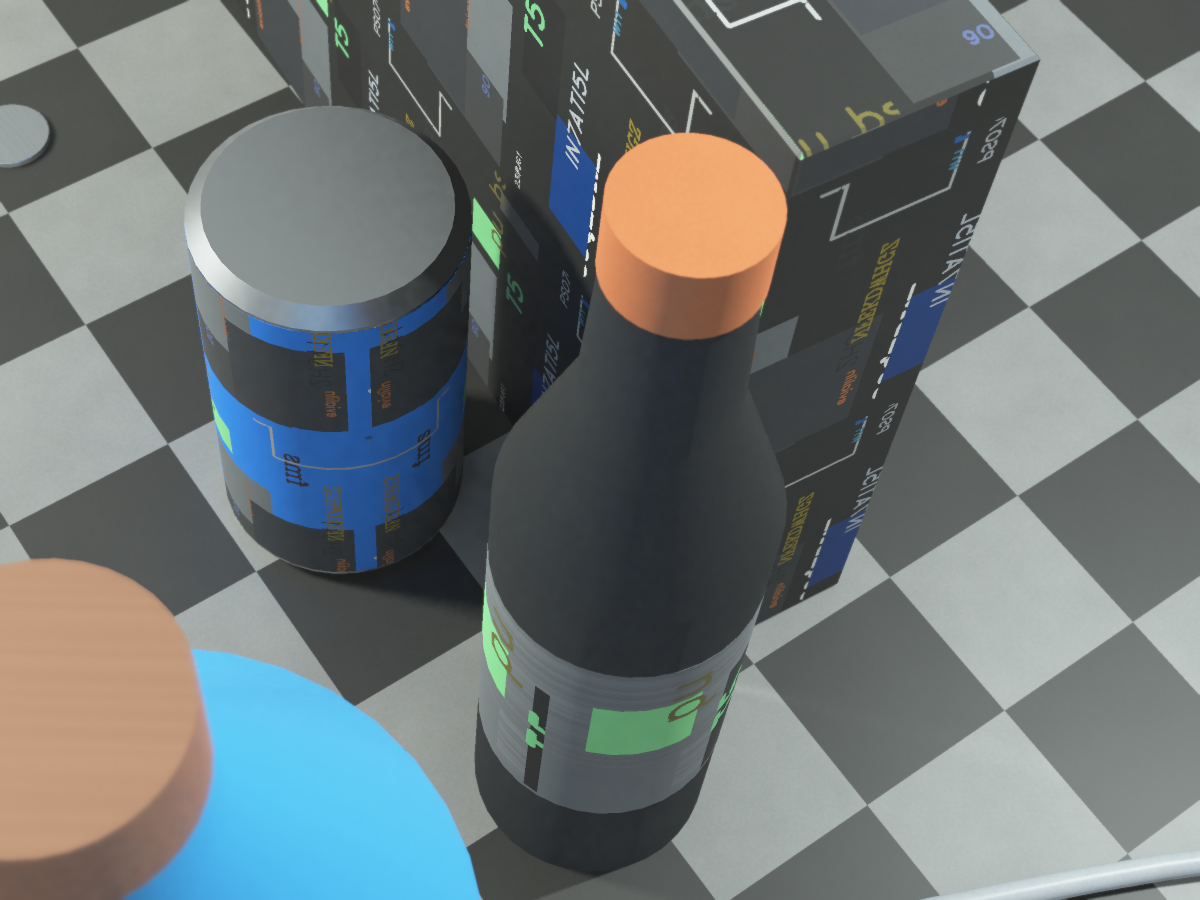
From the viewpoint of this photo, the bottle located at (635, 520) is 36.6 centimeters away.
Depth-wise, of the spot at pixel (335, 703) and the spot at pixel (906, 394), the nearer is the spot at pixel (335, 703).
From the camera, the spot at pixel (467, 675) is more distant than the can located at (334, 331) by 8.8 centimeters.
The camera sees the spot at pixel (436, 387) at a depth of 48.0 centimeters.
Depth-wise, the spot at pixel (949, 140) exceeds the spot at pixel (132, 584) by 19.0 centimeters.
The distance from the can located at (334, 331) to the bottle located at (635, 520) is 10.5 centimeters.
The distance of the spot at pixel (335, 703) from the spot at pixel (592, 825) is about 22.2 centimeters.
The spot at pixel (592, 825) lies at roughly 47.3 centimeters from the camera.
